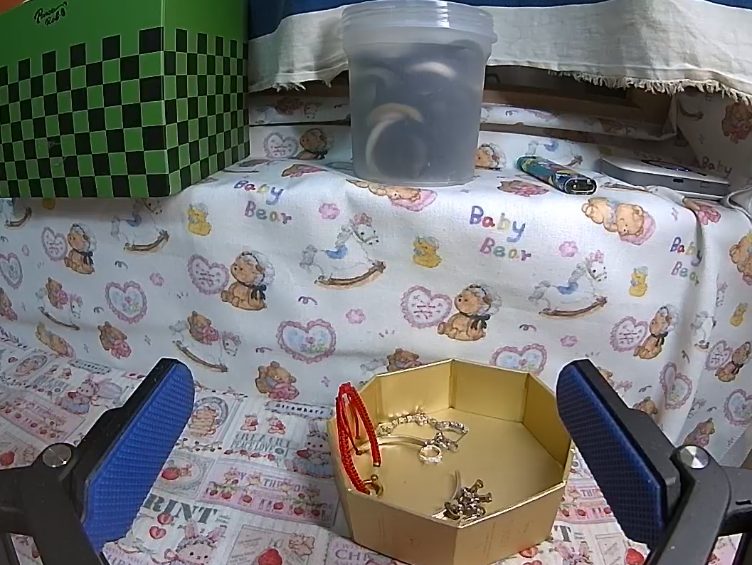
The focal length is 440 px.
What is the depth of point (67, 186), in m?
0.220
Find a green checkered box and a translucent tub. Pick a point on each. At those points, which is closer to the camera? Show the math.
Green checkered box: pixel (114, 111), depth ≈ 20.3 cm
Translucent tub: pixel (415, 97), depth ≈ 23.0 cm
Compare the depths: 20.3 < 23.0
Answer: green checkered box
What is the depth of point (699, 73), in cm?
17.2
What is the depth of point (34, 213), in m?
0.251
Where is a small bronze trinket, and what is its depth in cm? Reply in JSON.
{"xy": [466, 501], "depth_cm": 17.8}
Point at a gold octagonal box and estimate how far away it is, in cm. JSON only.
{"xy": [519, 528], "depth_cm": 14.5}
